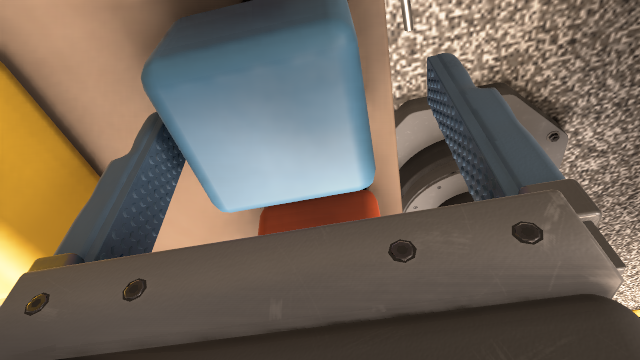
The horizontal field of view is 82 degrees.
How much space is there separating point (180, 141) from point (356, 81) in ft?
0.208

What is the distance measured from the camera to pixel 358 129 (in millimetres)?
126

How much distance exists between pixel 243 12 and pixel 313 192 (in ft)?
0.228

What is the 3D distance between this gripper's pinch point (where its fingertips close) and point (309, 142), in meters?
0.030

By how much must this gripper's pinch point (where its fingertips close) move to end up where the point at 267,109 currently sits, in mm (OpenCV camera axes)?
(-8, 8, -33)

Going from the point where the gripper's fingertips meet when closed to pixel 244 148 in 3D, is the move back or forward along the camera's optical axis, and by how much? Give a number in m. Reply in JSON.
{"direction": "back", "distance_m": 0.023}

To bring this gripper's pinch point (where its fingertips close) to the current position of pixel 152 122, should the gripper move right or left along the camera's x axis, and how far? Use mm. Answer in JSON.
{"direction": "left", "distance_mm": 57}

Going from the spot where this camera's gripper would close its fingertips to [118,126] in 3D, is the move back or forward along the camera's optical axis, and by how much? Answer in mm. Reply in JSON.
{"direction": "forward", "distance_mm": 28}

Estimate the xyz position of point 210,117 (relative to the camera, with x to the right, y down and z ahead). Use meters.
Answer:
(-0.036, -0.020, 0.119)

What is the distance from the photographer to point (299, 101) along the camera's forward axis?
4.58 inches

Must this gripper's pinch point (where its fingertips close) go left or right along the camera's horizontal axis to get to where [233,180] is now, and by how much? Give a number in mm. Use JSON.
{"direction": "left", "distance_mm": 24}

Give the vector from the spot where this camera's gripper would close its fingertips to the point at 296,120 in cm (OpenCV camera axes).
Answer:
(0.1, 1.1, -3.0)

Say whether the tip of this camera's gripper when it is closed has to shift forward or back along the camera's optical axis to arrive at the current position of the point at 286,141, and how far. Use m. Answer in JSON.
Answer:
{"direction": "back", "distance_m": 0.024}

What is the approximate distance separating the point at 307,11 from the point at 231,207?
0.079 meters

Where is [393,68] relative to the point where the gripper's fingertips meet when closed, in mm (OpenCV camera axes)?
(145, -176, 527)

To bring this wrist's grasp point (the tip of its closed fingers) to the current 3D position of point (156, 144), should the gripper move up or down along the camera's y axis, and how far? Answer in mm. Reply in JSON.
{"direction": "down", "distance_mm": 18}

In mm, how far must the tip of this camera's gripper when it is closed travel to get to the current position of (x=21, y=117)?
115

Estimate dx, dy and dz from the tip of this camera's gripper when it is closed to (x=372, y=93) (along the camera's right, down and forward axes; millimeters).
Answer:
(33, -10, 20)

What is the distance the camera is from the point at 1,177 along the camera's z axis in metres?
0.139

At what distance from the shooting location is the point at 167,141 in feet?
0.471
